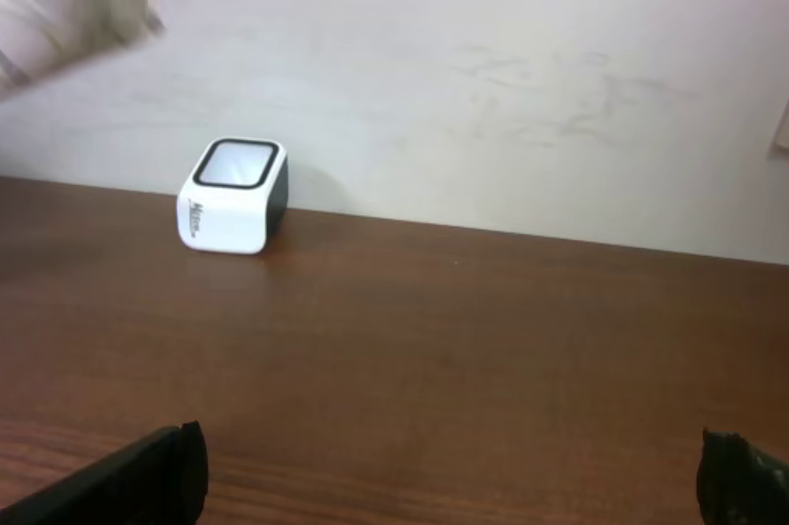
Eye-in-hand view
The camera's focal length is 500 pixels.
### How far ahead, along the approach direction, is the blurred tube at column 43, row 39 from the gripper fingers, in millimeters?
162

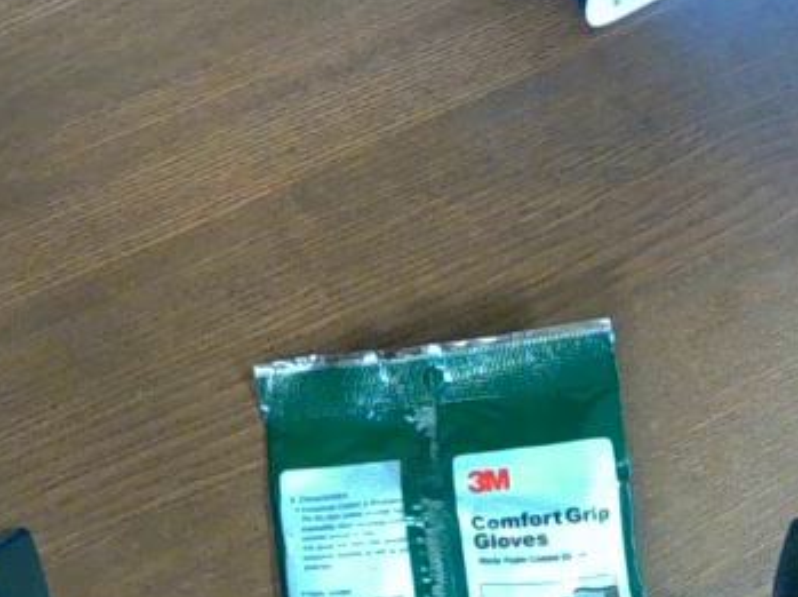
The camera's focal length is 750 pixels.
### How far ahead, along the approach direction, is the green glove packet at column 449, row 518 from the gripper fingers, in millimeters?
145

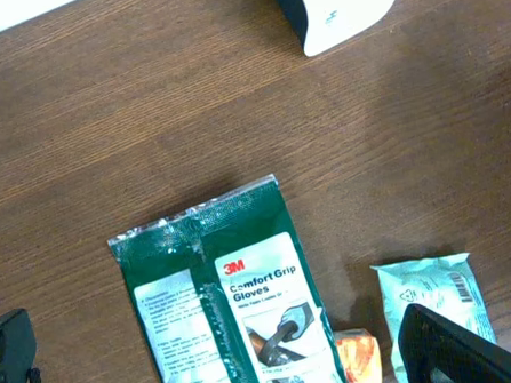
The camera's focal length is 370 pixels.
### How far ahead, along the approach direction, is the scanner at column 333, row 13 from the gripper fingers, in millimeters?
244

